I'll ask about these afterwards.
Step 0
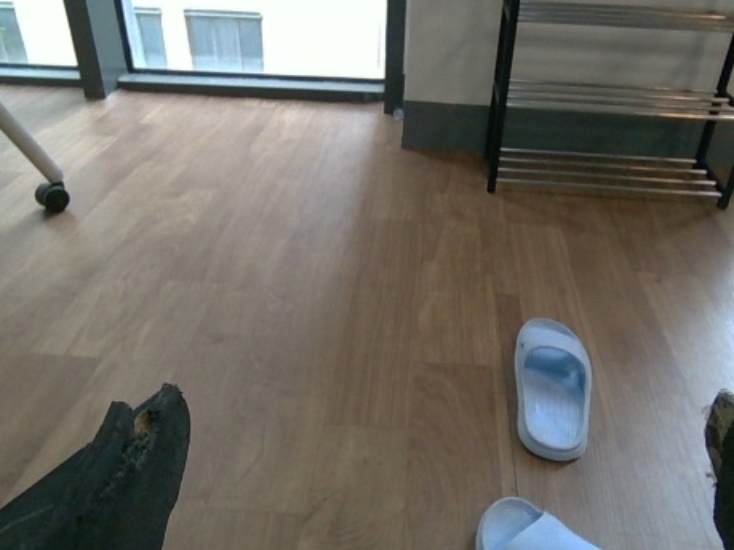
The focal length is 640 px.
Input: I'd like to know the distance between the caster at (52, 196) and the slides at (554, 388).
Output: 100.1cm
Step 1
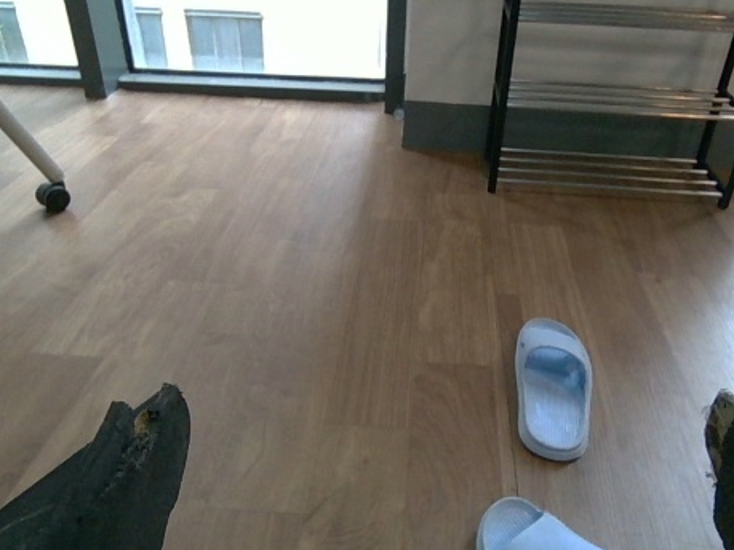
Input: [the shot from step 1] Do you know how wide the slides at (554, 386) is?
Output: 8.9cm
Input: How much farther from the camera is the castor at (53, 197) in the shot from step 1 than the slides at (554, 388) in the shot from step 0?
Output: 41.6cm
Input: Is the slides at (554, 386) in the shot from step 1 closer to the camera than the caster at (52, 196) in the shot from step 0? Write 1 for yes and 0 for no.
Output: 1
